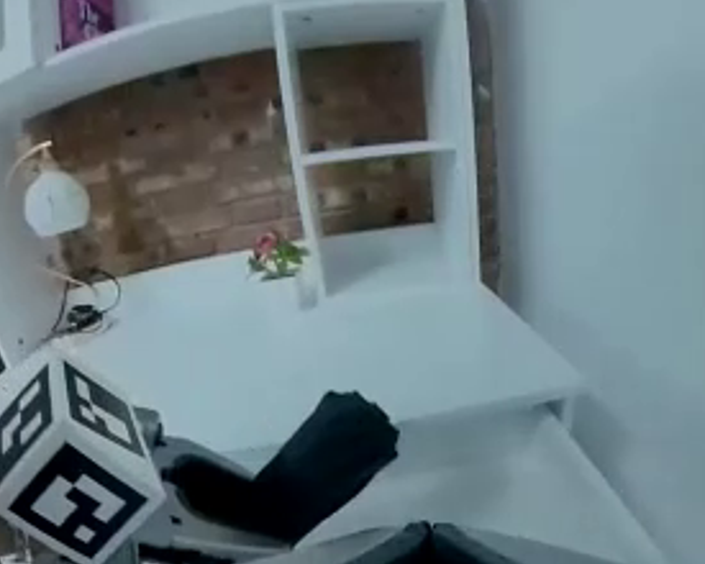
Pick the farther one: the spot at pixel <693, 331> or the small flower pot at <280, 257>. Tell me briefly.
The small flower pot at <280, 257> is further away.
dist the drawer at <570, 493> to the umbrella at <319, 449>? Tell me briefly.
About 9.3 in.
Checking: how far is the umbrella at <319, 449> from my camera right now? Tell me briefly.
Maybe 10.1 in.
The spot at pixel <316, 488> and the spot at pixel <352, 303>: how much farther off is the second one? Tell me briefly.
Around 15.8 in deeper.
